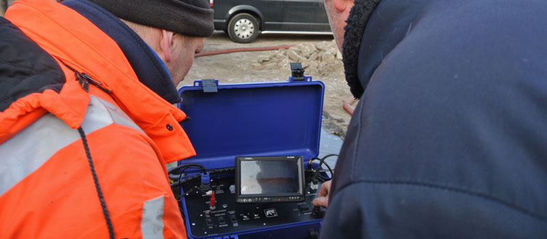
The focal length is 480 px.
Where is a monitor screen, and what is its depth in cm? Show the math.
Location: (269, 177)
Edge pixels: (236, 177), (303, 176)
Size in pixels = √((303 - 236)² + (177 - 176)²) = 67 px
Real size ≈ 17.8 cm
Distance = focal length · real size / size in pixels = 480 · 17.8 / 67 = 127.5 cm
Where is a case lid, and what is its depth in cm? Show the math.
Location: (252, 119)
Edge pixels: (181, 124), (321, 115)
Size in pixels = √((321 - 181)² + (124 - 115)²) = 140 px
Real size ≈ 39.5 cm
Distance = focal length · real size / size in pixels = 480 · 39.5 / 140 = 135.4 cm
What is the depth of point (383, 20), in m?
0.811
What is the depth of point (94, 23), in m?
0.931
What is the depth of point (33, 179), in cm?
81.1
